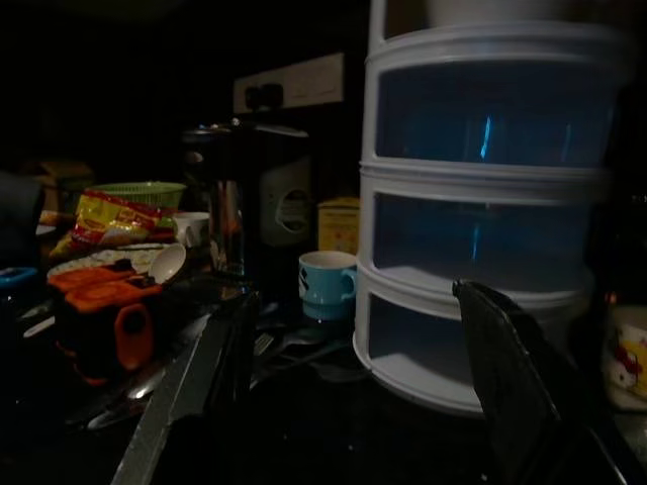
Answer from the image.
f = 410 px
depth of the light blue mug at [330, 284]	54cm
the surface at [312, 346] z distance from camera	49cm
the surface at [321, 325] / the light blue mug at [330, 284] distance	6cm
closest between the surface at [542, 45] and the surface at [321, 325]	the surface at [542, 45]
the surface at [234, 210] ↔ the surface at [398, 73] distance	32cm
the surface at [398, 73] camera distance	37cm
